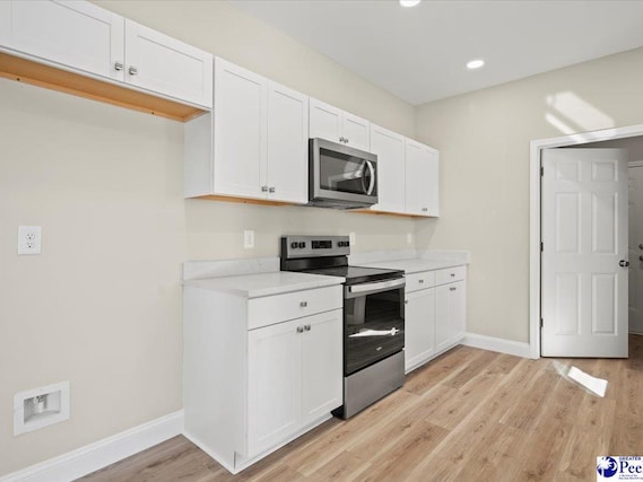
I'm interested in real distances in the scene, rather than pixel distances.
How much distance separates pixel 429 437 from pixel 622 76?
3.38 m

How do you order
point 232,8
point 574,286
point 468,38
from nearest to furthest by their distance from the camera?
point 232,8
point 468,38
point 574,286

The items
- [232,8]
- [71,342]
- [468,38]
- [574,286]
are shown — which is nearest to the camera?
[71,342]

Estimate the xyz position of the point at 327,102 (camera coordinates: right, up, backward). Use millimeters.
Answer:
(47, 1212, -3223)

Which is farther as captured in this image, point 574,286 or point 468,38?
point 574,286

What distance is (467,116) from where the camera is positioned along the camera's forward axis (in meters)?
4.06

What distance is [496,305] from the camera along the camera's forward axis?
3.88m

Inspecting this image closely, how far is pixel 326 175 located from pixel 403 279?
3.33 ft

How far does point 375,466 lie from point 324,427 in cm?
45

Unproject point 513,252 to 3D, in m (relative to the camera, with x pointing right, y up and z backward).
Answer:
(1.93, -0.11, -3.78)

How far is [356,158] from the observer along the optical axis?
2.87 metres

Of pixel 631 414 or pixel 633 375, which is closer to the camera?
pixel 631 414

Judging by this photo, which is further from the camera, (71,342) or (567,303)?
(567,303)

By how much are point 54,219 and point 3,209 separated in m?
0.19

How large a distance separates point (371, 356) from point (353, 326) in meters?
0.32

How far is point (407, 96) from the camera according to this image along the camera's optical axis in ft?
13.7

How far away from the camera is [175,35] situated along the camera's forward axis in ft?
6.99

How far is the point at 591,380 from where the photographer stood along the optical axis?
3065 mm

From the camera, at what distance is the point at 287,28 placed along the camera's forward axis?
2.78 metres

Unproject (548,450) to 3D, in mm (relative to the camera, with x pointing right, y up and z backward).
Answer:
(1245, -1153, -2068)

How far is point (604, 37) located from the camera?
2985 millimetres

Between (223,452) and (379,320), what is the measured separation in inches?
50.5

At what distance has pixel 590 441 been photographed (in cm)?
215
